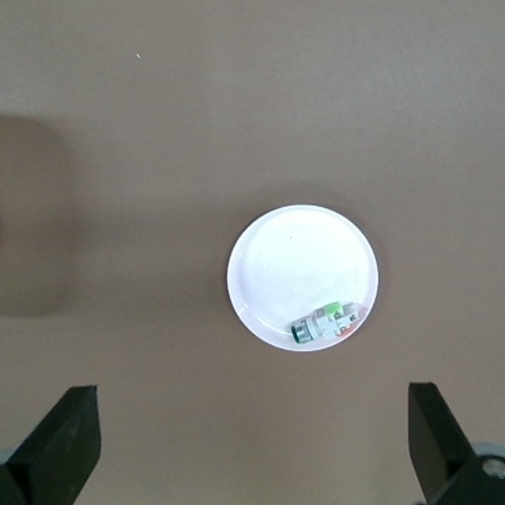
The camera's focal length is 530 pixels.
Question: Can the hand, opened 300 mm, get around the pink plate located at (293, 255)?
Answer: yes

